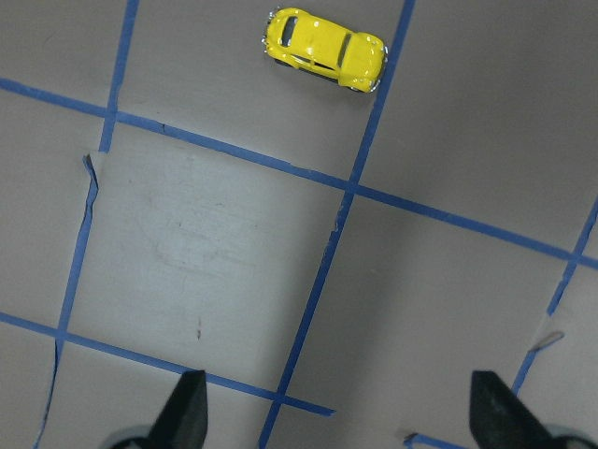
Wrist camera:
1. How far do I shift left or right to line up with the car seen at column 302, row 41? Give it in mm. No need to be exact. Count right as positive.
-14
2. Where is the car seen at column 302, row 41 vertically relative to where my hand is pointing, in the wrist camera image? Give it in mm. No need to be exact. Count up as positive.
+191
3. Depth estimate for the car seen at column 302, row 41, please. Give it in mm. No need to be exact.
373
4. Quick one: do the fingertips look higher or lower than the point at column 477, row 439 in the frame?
higher
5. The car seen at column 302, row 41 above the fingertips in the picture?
yes
